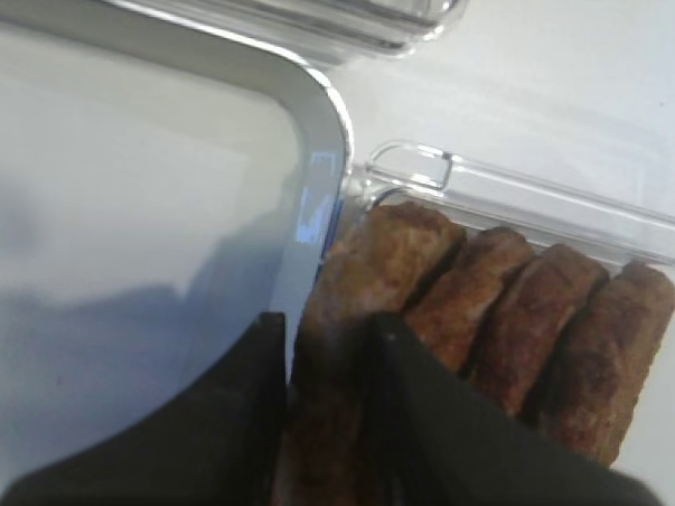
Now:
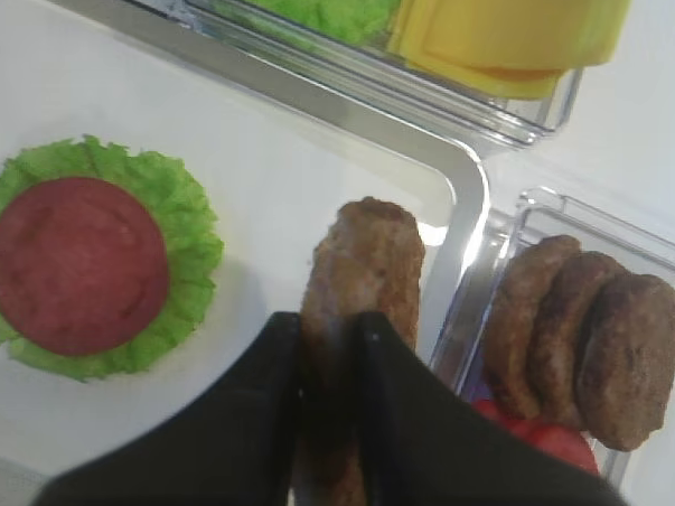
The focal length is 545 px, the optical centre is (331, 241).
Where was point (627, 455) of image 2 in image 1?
hidden
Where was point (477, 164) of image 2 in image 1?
[326, 89]
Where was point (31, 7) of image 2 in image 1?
out of view
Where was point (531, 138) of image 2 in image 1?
[401, 35]
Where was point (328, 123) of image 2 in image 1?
[36, 35]
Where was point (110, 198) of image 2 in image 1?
out of view
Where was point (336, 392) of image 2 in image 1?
moved
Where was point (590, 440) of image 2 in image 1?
hidden
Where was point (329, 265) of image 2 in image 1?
moved
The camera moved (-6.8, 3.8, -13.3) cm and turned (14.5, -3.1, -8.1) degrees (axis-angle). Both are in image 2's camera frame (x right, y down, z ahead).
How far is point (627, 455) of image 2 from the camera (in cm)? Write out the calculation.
Match in image 1: hidden, so can't triangulate
Estimated depth ≈ 31.0 cm
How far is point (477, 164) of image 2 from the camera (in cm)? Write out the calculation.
Match in image 1: (326, 89)
Lens distortion: small
With the camera's turn undone = (326, 89) rotated by (-14.5, 3.1, 8.1) degrees = (366, 233)
Parallax in x = 366 − 477 = -111 px
Pixels from centre = 366 − 331 = 35 px
Depth = (focal length × move right − pixels from centre × move ahead) / parallax = (545 × (-6.8) − 35 × (-13.3)) / (-111) = (-3706 − (-465.5)) / (-111) = -3240.5 / (-111) = 29.2 cm
